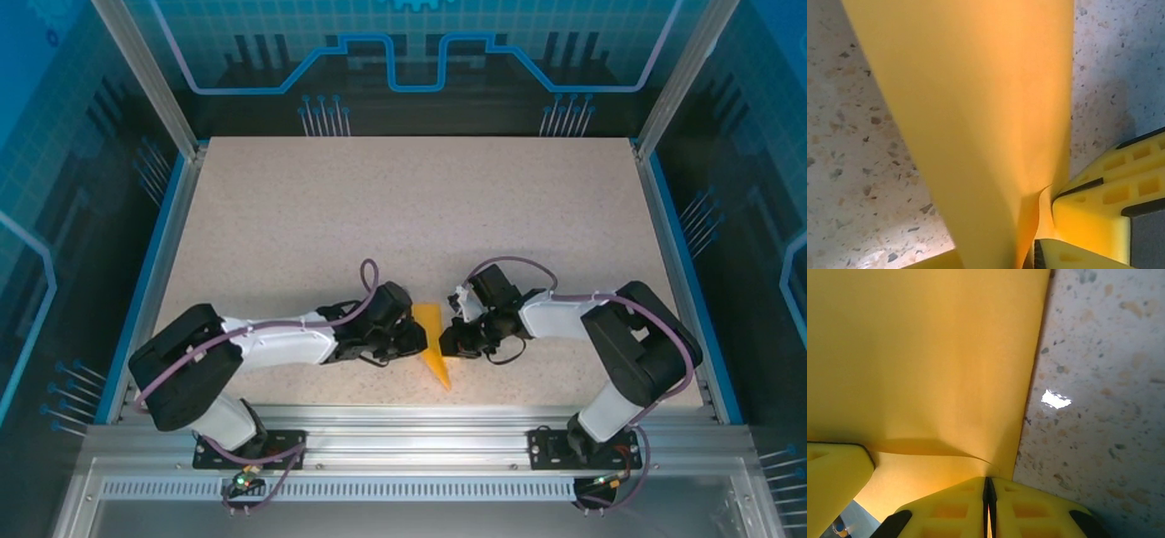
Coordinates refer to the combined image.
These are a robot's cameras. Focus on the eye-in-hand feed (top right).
The gap between the jaw tips and the paper seen at (973, 77) is about 5.0 cm.
